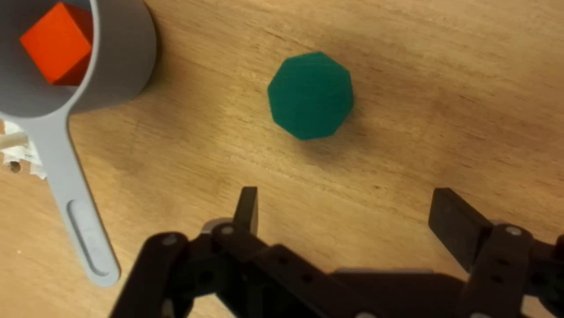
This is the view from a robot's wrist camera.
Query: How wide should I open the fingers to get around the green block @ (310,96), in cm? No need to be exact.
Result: 4 centimeters
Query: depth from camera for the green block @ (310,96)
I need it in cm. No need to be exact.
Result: 14 centimeters
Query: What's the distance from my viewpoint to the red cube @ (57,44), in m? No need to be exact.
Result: 0.16 meters
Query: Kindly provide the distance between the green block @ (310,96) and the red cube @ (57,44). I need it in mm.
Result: 131 millimeters
